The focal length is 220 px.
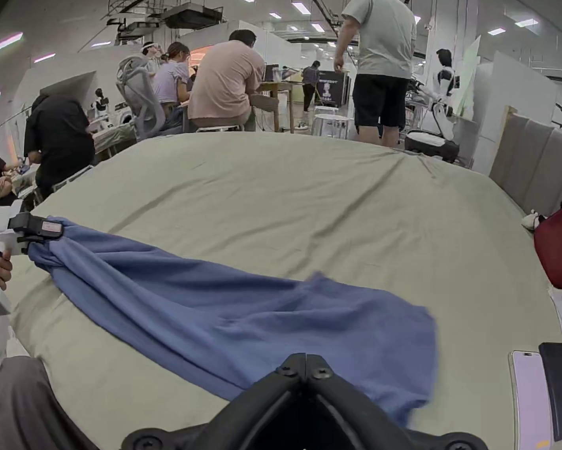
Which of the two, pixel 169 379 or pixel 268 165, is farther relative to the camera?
pixel 268 165

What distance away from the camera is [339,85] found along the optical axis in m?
6.258

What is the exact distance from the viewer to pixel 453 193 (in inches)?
20.93

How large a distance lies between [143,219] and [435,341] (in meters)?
0.539

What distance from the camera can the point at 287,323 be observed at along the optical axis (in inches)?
8.47

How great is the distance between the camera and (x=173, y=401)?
15.6 centimetres

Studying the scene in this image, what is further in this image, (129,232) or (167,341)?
(129,232)

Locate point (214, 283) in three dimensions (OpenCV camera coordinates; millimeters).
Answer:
(-83, 69, 265)

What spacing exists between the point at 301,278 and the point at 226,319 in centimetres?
11.2

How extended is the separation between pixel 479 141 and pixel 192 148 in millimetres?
3086

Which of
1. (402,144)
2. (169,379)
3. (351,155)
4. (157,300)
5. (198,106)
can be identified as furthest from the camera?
(402,144)

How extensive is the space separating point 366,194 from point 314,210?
0.489ft

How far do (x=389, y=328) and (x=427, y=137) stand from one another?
2932 millimetres

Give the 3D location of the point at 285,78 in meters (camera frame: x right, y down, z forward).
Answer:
(0.005, -1.300, 1.743)

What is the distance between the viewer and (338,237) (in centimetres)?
36.0

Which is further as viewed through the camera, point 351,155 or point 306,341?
point 351,155

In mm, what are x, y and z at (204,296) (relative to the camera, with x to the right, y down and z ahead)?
(-94, 84, 255)

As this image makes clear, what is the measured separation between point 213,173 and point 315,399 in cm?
61.2

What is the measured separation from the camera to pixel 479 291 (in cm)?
24.5

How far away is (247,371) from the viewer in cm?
16.6

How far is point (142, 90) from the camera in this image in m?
1.338

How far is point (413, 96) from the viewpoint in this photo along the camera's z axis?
9.225 ft

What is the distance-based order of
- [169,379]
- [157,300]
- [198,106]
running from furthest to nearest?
[198,106]
[157,300]
[169,379]
